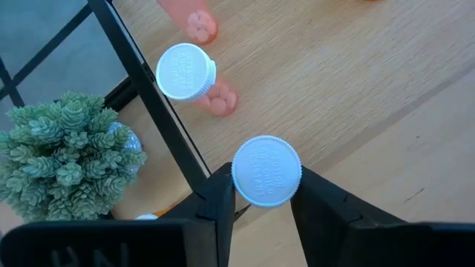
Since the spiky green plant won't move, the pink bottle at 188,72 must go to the left in the image to meet it.
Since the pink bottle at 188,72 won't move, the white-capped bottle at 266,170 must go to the left in the image to meet it.
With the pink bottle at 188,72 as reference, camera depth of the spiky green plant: farther.
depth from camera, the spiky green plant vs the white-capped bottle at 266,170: farther
